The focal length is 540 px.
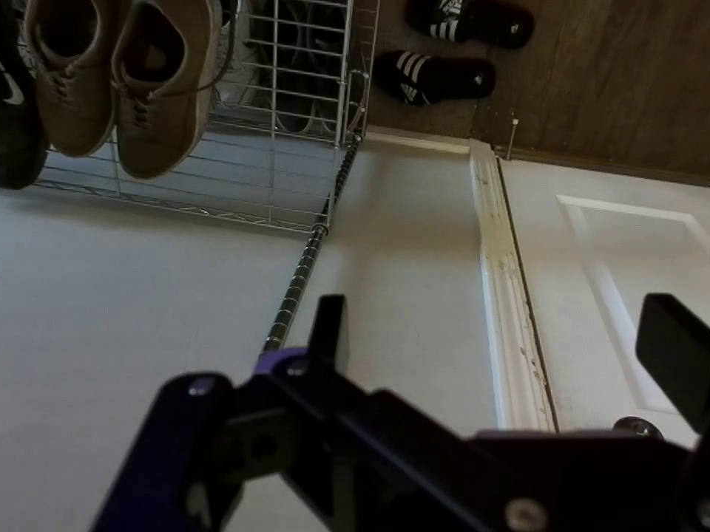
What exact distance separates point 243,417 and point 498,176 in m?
1.107

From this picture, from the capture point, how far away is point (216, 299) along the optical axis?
0.730 meters

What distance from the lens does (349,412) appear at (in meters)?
0.094

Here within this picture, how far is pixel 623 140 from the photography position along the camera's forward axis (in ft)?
4.032

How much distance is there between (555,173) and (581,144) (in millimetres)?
116

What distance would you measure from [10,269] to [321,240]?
41.2 centimetres

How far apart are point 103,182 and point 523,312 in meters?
0.718

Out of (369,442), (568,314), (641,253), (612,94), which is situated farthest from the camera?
(612,94)

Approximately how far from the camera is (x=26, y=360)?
0.621 m

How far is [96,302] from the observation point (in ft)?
2.314

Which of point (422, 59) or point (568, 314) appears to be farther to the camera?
point (422, 59)

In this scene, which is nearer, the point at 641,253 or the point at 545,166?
the point at 641,253

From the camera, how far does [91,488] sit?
0.505 meters

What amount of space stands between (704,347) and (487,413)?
0.511 metres

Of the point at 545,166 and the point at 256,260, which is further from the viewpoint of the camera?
the point at 545,166

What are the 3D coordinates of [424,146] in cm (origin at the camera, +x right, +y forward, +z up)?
(16.1, 123.3, 27.4)

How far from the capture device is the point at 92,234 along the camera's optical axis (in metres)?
0.826

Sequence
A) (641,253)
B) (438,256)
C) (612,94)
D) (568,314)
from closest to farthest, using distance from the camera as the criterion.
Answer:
1. (568,314)
2. (438,256)
3. (641,253)
4. (612,94)

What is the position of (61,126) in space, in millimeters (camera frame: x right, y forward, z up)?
(-395, 768, 189)

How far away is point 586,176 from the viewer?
1213 millimetres

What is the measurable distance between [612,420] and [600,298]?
0.834 feet

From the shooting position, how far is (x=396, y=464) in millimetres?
82

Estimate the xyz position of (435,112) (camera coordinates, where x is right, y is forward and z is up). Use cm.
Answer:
(19.2, 126.9, 36.2)
